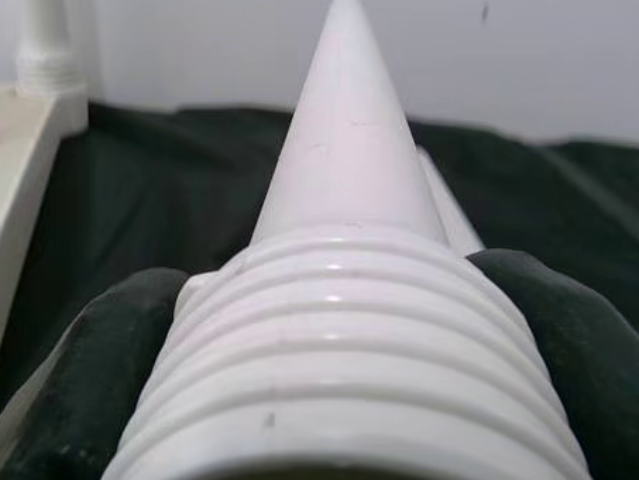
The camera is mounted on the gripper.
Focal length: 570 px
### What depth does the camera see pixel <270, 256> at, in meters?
Approximately 0.066 m

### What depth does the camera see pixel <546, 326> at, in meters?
Approximately 0.070 m

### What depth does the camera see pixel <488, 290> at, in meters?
Approximately 0.068 m

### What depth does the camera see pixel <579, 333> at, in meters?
Approximately 0.067 m

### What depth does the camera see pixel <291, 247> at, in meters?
Approximately 0.066 m

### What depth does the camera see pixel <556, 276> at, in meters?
Approximately 0.078 m

